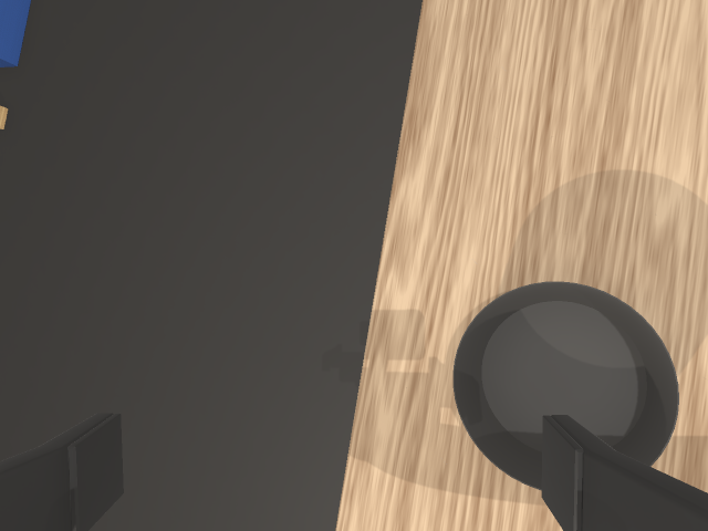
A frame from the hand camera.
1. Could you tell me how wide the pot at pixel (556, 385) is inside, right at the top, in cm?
roughly 15.5cm
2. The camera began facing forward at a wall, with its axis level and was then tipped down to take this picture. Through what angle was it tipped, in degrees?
roughly 65 degrees
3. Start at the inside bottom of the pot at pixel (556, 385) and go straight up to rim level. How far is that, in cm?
roughly 6.6cm
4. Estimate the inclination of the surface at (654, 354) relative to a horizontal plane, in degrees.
roughly 79 degrees
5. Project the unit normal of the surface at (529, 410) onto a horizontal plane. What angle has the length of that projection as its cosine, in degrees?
roughly 90 degrees
